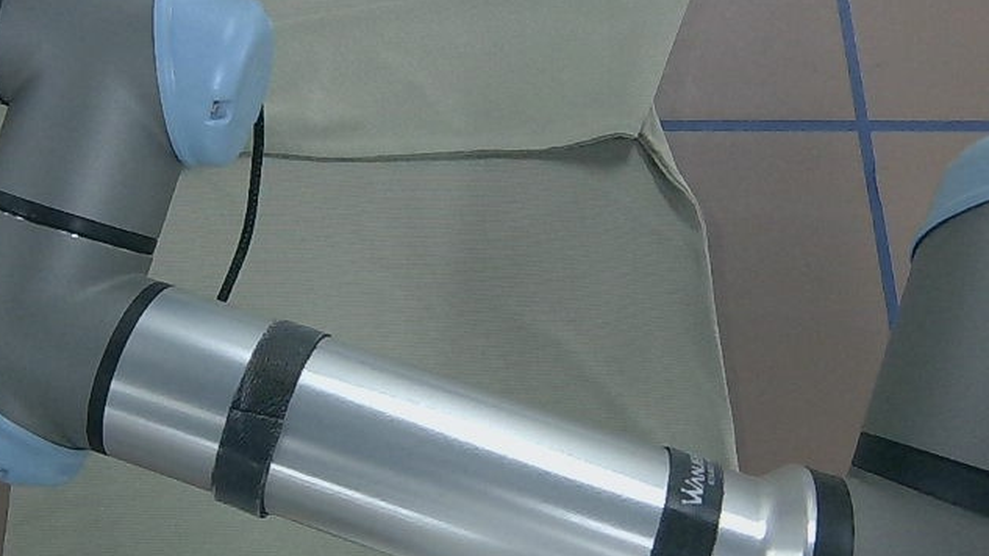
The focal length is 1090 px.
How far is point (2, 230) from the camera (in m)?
0.432
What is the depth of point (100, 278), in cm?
43.8
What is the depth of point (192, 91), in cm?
43.2
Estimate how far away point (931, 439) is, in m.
0.393
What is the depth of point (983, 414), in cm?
38.1
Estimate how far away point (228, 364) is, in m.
0.420
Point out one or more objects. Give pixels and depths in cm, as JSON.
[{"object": "olive green long-sleeve shirt", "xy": [467, 146], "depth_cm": 88.8}]
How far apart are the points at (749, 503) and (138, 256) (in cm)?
25.9
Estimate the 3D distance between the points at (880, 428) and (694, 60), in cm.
56.3
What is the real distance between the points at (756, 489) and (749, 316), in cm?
45.7
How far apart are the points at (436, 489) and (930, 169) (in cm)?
65.9
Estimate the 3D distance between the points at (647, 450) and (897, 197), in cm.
56.5
